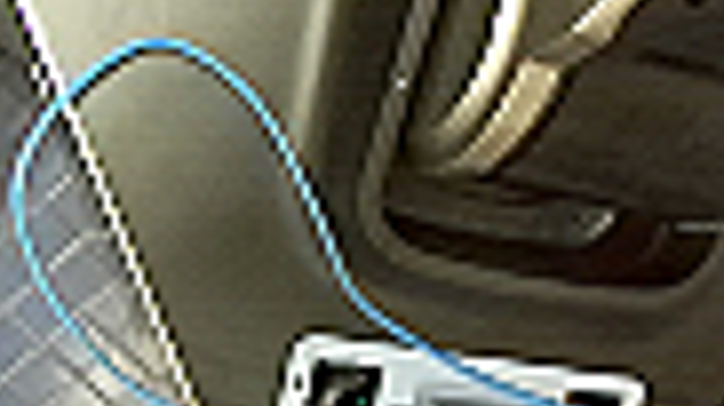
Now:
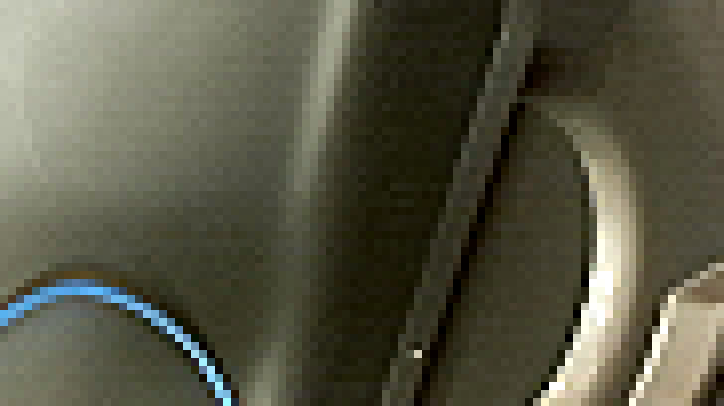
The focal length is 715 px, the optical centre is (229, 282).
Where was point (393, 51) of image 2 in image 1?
out of view
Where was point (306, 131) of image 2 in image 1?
out of view
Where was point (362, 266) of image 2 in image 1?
[366, 30]
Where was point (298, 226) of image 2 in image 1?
[322, 6]
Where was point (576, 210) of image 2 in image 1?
out of view
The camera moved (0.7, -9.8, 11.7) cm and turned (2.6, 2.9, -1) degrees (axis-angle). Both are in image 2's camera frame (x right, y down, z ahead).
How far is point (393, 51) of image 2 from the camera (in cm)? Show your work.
Match in image 1: out of view, so can't triangulate
Depth ≈ 22.2 cm
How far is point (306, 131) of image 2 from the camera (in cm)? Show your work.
Match in image 1: out of view, so can't triangulate
Depth ≈ 22.8 cm
